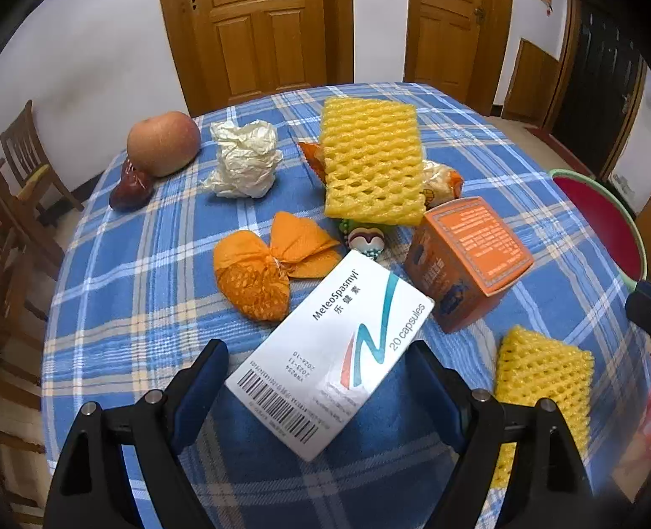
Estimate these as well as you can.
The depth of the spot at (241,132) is 138 mm.
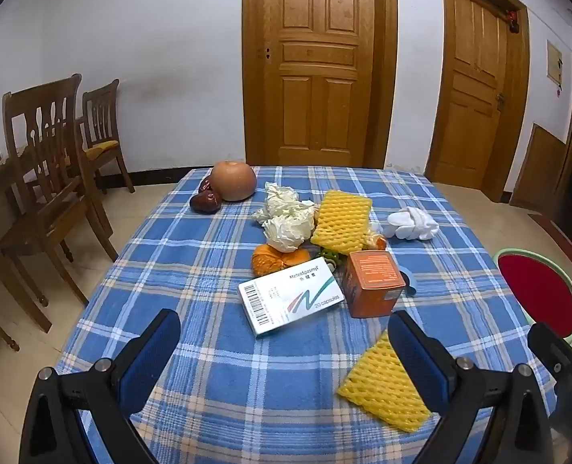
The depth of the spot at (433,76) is 1188 mm.
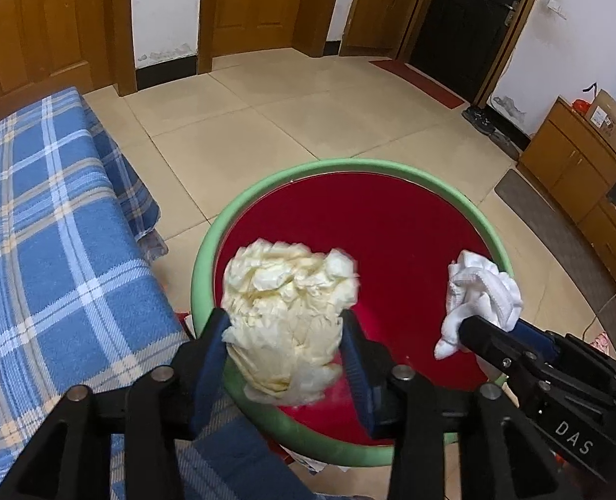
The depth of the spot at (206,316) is 151 mm.
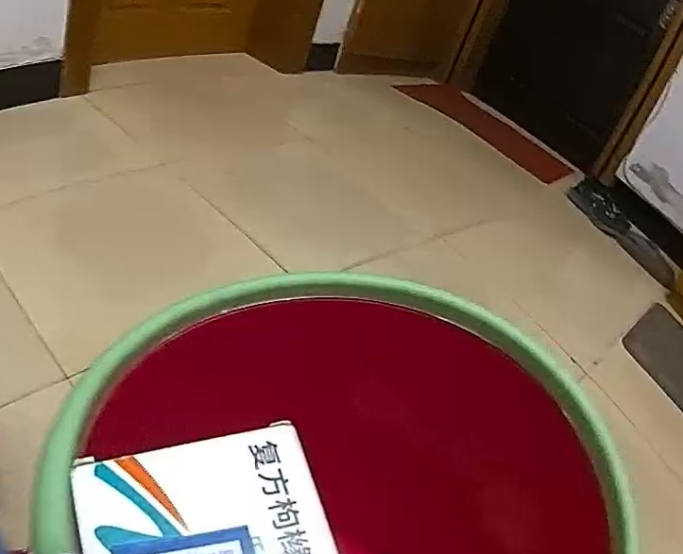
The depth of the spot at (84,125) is 1394 mm.
